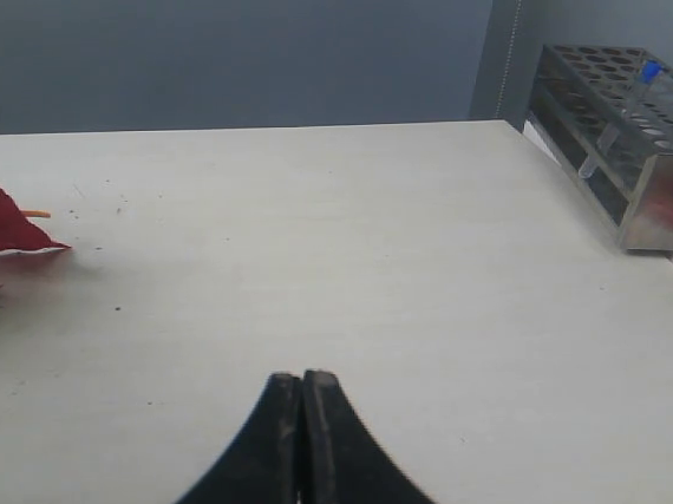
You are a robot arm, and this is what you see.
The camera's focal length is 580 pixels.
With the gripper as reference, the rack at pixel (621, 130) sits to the right.
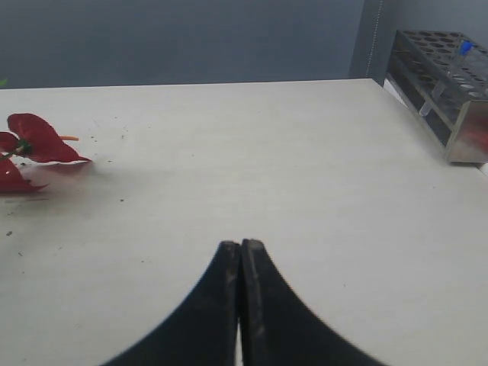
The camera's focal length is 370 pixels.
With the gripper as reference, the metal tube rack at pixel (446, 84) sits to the right.
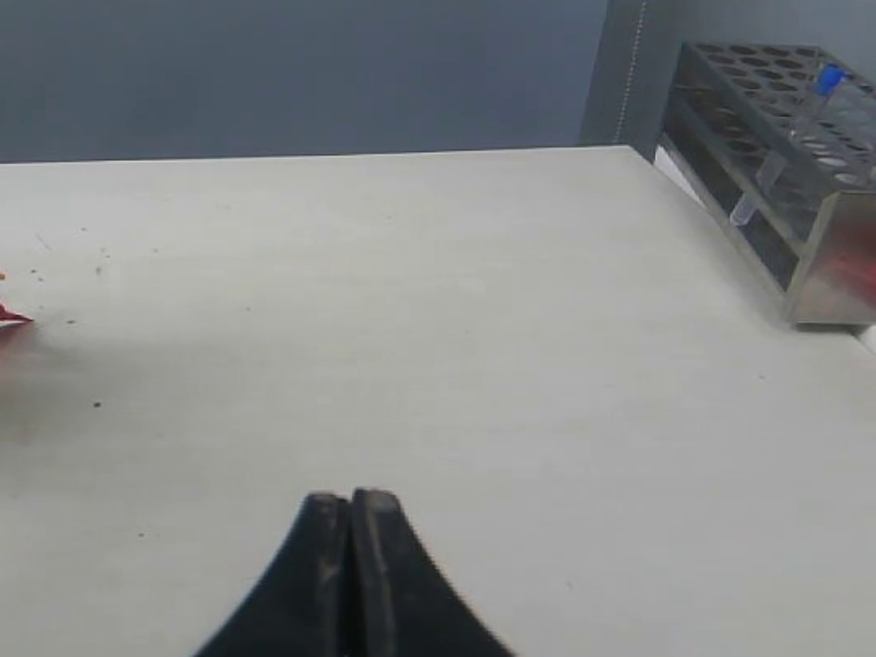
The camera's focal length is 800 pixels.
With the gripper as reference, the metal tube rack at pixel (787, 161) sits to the right.
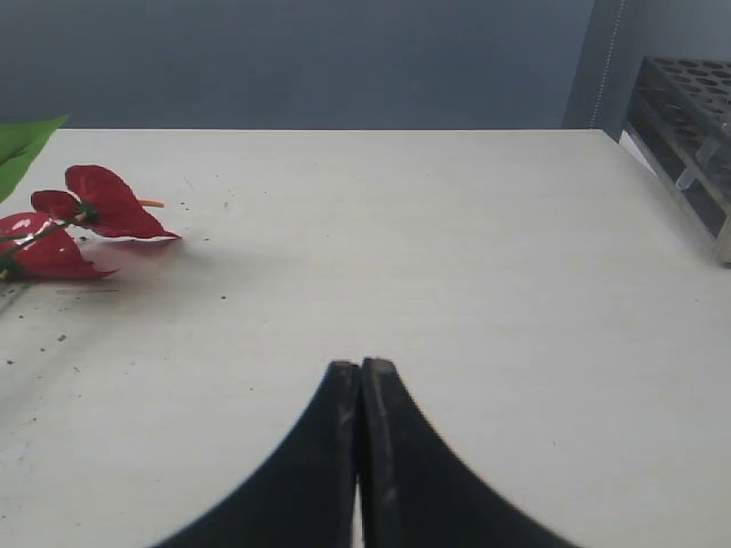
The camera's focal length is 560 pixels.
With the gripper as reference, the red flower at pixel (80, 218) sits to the left.
